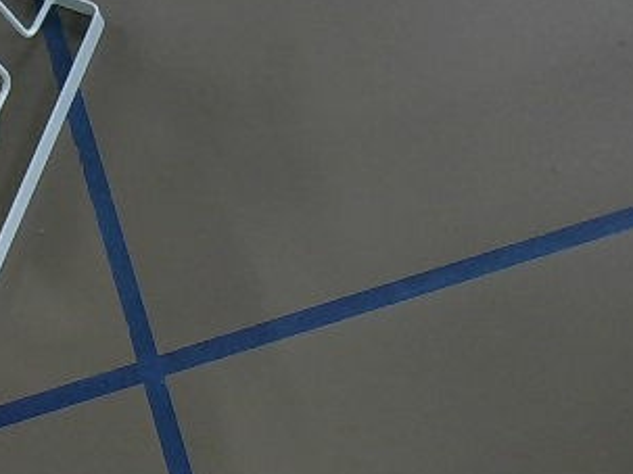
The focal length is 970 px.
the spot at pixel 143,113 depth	46.5 cm
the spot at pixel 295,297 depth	44.4 cm
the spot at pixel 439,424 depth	43.0 cm
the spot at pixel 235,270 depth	44.6 cm
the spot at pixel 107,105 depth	46.6 cm
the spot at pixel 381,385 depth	43.4 cm
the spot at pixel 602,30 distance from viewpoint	47.8 cm
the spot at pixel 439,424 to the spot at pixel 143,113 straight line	20.1 cm
